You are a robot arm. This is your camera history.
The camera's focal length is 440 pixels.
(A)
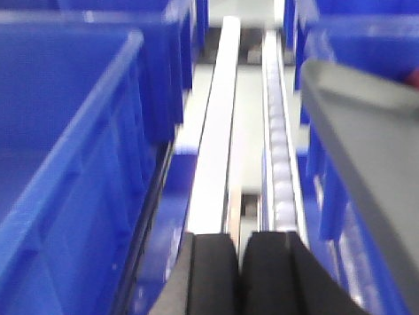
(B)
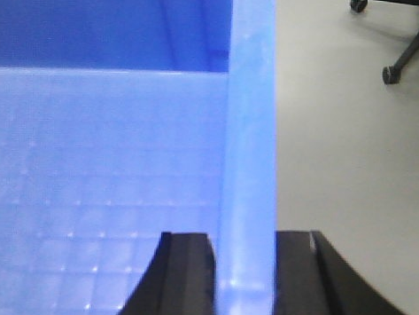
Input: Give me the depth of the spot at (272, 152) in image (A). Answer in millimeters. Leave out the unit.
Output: 580
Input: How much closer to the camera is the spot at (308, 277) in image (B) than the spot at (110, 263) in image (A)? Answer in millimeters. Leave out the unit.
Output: 300
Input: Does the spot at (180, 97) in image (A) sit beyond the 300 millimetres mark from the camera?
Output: yep
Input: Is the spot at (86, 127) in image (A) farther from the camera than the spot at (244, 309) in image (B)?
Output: yep
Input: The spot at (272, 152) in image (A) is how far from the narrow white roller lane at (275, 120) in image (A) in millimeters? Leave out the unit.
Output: 82
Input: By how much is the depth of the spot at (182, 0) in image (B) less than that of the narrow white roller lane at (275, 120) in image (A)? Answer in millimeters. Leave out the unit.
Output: 371
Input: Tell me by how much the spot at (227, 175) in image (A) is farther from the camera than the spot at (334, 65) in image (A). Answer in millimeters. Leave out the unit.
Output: 114
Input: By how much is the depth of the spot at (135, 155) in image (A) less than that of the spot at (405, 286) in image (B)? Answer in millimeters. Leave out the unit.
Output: 711
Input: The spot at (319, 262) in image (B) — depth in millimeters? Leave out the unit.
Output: 97
